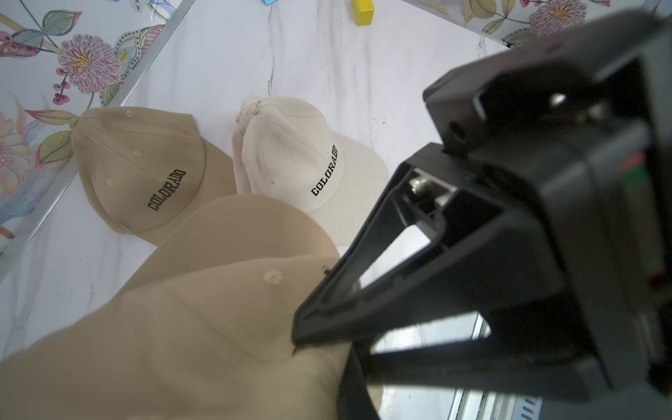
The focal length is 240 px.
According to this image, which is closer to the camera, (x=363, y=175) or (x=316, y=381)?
(x=316, y=381)

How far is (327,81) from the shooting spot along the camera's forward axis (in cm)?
45.3

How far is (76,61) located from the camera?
38.6 centimetres

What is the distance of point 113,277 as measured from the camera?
0.366 metres

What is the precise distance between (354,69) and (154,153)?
36.9cm

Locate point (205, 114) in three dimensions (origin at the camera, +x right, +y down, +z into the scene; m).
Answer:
(-0.232, -0.153, 0.428)

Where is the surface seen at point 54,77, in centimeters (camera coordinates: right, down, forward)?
(-43.5, -18.7, 36.8)

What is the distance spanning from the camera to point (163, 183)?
0.340 metres

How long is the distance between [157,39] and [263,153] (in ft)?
1.300

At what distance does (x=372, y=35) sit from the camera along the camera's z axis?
1.569ft

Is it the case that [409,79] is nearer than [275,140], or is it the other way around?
[275,140]

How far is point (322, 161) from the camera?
1.071ft

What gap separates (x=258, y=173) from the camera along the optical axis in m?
0.316

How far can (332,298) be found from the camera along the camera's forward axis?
9.9cm

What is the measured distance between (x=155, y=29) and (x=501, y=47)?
0.710 metres

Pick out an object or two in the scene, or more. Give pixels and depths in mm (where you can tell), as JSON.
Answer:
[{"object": "tan cloth cap", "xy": [217, 320]}, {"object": "cream cloth cap", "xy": [297, 160], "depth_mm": 315}]

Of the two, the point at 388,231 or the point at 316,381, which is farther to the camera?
the point at 388,231

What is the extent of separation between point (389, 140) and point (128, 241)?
1.530 ft
